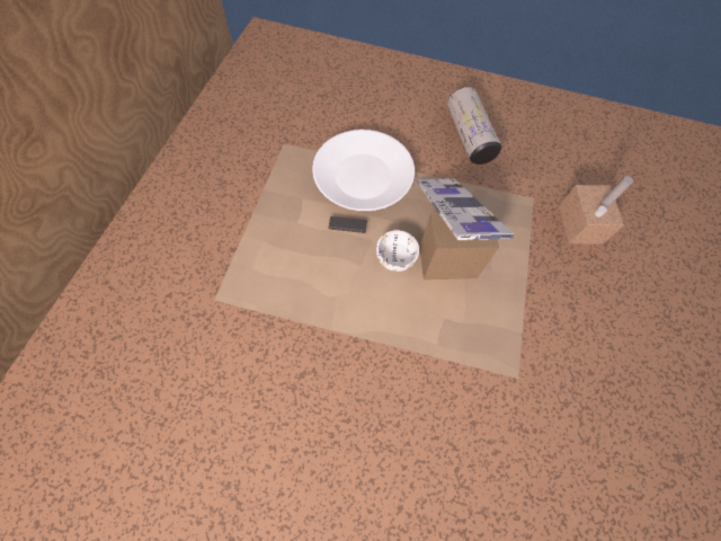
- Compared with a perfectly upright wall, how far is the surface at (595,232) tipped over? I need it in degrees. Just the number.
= 0
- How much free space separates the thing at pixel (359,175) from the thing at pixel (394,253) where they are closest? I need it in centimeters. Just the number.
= 4
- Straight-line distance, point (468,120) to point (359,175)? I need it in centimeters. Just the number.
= 20
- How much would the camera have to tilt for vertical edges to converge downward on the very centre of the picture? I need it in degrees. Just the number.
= 26
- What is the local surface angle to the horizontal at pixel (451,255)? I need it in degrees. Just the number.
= 90
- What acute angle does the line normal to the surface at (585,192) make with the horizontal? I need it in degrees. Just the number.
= 89
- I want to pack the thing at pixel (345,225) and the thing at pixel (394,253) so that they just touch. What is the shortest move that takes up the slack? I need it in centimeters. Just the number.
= 3
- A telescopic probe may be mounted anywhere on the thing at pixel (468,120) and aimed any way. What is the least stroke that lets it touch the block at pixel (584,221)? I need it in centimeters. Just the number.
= 13
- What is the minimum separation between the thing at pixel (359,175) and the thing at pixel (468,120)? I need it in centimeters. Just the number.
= 10
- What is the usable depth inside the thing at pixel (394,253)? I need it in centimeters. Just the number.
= 2
